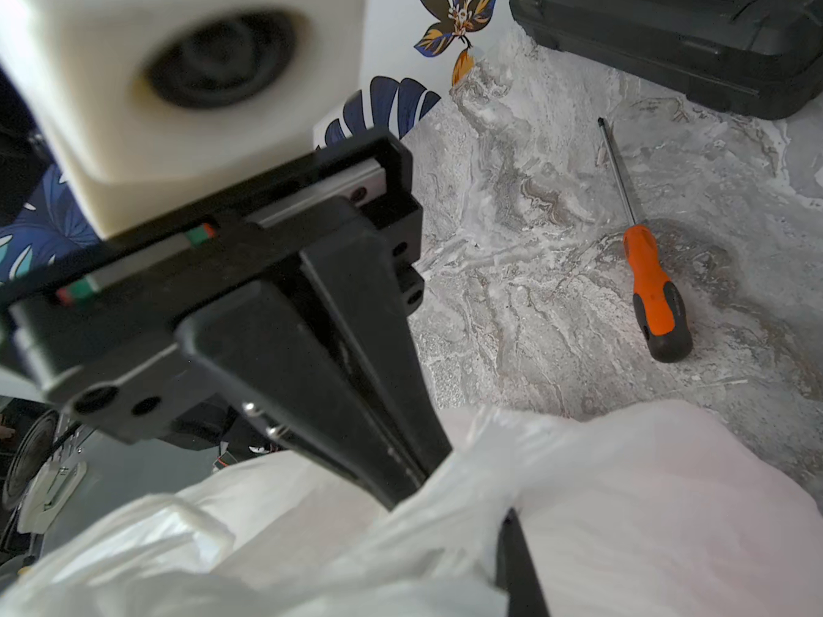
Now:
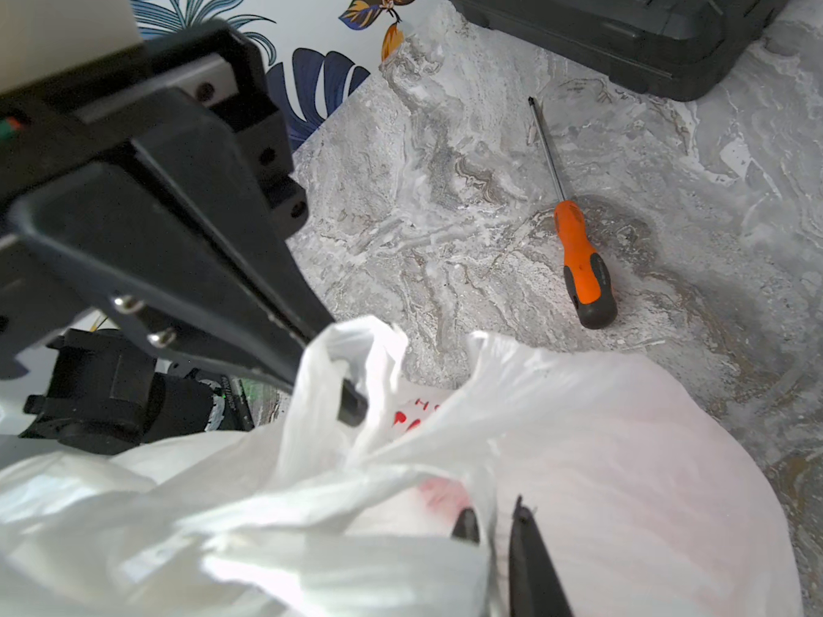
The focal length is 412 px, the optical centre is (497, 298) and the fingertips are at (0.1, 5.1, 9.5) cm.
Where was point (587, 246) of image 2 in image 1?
[659, 274]
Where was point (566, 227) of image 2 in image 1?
[636, 253]
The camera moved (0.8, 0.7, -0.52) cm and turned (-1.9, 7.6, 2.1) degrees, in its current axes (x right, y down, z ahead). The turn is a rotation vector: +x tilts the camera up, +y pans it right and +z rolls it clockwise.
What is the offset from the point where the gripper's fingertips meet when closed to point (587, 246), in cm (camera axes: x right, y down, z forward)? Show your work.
In image 1: (659, 274)
Lens distortion: small, but non-square pixels can throw off triangulation
Depth ~ 32.1 cm
Right of the camera ~ 7.0 cm
Down from the camera ~ -3.8 cm
Offset = (right, down, depth) - fingertips = (7.0, -3.8, 32.1) - (0.1, 5.1, 9.5) = (6.9, -8.9, 22.6) cm
If I closed now, would that point be between the fingertips? no
